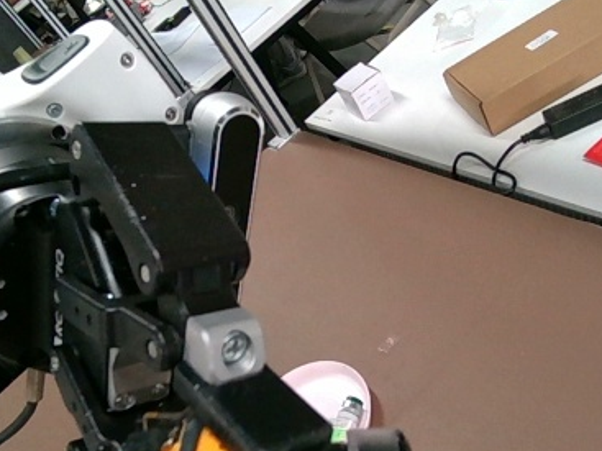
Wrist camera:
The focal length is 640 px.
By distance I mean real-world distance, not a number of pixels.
A straight line from pixel <360, 251> to pixel <596, 192> would be 0.35m long.
Pixel <360, 251> and pixel <476, 13> differ in depth, and the closer of them is pixel <360, 251>.
In camera coordinates, pixel <127, 366> has a depth of 0.20m.
